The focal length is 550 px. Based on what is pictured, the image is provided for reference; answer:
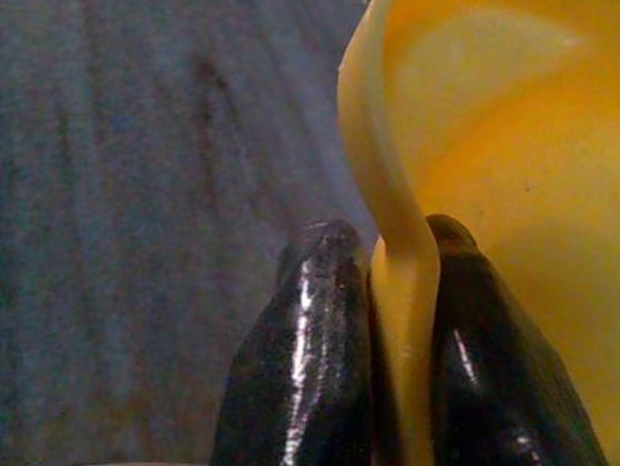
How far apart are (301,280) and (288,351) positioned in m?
0.010

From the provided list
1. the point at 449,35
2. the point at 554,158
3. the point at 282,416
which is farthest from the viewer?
the point at 554,158

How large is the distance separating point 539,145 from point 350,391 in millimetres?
89

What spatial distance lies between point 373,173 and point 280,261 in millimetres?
21

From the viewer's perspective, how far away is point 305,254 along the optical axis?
0.241ft

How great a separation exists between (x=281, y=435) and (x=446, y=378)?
0.062 feet

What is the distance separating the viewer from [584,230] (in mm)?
125

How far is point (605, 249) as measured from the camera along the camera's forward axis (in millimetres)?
126

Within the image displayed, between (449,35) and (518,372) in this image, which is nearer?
(518,372)

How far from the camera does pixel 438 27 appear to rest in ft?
0.306

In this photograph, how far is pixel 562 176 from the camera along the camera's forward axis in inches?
4.94

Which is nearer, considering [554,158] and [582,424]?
[582,424]

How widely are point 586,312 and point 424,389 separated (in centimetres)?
7.8

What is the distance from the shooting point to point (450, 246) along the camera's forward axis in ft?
0.232

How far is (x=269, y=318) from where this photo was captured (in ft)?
0.222

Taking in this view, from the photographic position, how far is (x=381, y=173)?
0.221ft

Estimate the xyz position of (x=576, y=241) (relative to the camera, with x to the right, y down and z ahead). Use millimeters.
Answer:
(62, 2, 124)

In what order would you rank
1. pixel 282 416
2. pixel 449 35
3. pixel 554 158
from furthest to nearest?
pixel 554 158 > pixel 449 35 > pixel 282 416

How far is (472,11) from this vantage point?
0.096 meters

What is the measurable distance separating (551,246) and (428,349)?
7.3 cm

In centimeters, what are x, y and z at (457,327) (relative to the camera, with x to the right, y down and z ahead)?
(1.7, 1.1, 6.2)

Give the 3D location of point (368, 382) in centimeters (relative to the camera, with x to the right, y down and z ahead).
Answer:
(0.7, 1.7, 6.1)
